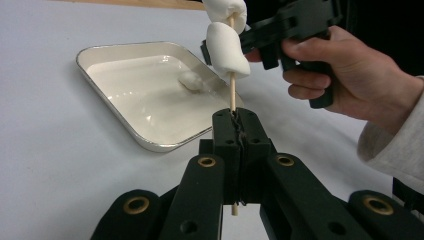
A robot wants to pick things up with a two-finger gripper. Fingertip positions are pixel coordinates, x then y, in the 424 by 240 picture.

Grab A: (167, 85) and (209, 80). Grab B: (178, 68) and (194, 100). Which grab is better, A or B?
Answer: B

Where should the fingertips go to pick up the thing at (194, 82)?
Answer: [[181, 71], [200, 96]]

